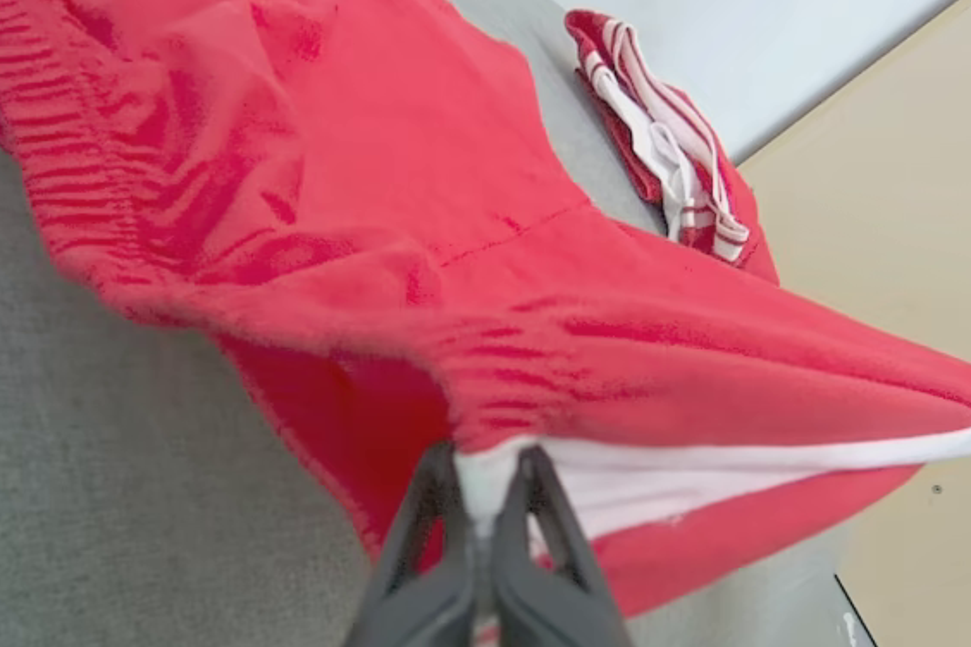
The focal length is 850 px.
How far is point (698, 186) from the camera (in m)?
0.481
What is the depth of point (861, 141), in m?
1.240
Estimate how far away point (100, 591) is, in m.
0.157
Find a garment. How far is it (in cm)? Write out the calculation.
Location: (674, 152)
Edges: (629, 172), (710, 125)
Span in the image = √((710 - 629)² + (172 - 125)²) = 94 px
True span ≈ 5.6 cm
Distance from the camera = focal length × true span / span in the image = 850 × 5.6 / 94 = 50.6 cm
